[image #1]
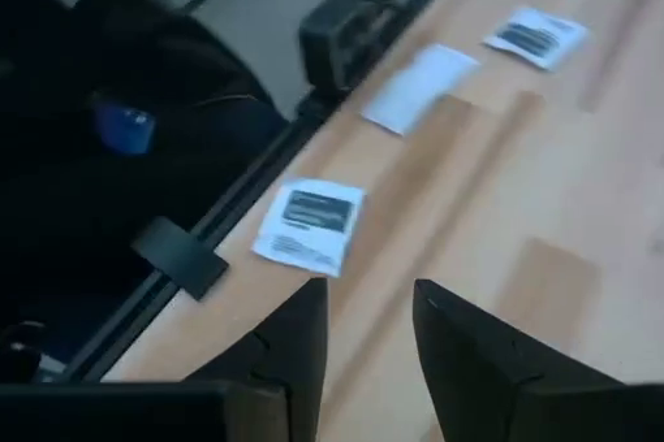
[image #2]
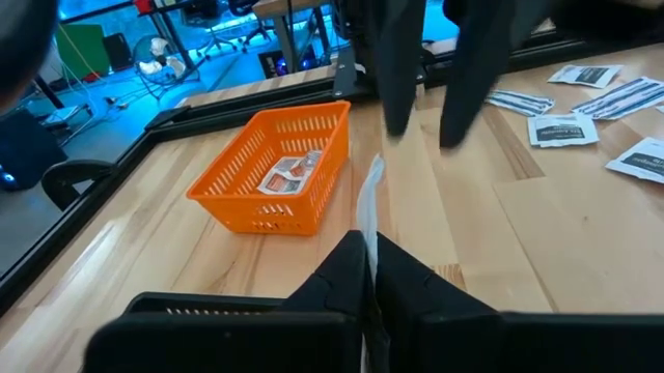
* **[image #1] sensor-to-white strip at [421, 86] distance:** 288 mm
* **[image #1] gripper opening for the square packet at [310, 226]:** 53 mm
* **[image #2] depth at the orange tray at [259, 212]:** 286 mm
